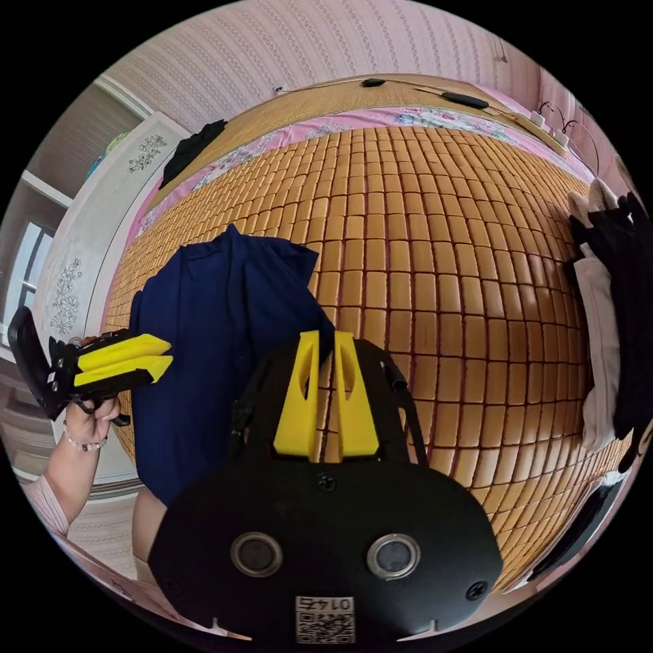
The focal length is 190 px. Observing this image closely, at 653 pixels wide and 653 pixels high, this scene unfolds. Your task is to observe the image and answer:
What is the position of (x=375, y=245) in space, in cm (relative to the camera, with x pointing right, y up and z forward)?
(5.6, 10.6, 21.1)

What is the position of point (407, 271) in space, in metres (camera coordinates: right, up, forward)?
(0.088, 0.069, 0.194)

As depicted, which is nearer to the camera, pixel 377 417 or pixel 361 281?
pixel 377 417

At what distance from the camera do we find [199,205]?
0.410 metres

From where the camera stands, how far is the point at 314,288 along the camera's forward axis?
22.4cm

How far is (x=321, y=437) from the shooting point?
183mm

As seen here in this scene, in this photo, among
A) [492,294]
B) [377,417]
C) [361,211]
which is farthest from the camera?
[361,211]

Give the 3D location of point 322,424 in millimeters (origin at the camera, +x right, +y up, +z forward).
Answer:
(-7, -93, 187)

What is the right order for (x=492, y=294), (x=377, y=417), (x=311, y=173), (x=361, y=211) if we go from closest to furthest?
(x=377, y=417) → (x=492, y=294) → (x=361, y=211) → (x=311, y=173)

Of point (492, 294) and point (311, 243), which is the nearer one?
point (492, 294)

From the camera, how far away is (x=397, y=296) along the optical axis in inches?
7.58

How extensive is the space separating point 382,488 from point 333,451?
0.518ft

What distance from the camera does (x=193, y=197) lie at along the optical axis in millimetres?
445

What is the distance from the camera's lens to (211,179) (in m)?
0.438

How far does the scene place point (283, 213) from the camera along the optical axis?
0.269 meters

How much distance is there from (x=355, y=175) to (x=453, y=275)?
22.2 centimetres

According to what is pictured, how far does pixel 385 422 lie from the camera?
0.066 m

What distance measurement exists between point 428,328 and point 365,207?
185 mm

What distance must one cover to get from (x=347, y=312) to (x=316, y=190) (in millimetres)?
222

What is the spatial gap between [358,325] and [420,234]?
137mm

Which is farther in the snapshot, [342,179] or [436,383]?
[342,179]

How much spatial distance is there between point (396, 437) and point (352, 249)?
211mm

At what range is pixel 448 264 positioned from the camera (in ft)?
0.593
